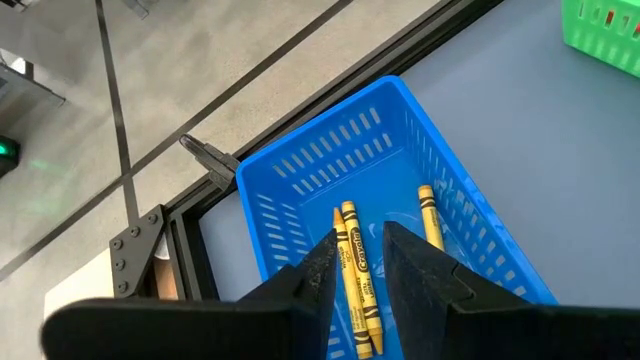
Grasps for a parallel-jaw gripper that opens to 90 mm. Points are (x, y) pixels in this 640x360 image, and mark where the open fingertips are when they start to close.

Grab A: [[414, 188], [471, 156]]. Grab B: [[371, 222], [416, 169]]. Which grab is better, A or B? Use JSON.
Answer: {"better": "A", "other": "finger_hits_object"}

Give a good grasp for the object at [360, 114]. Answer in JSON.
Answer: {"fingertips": [[408, 183], [455, 131]]}

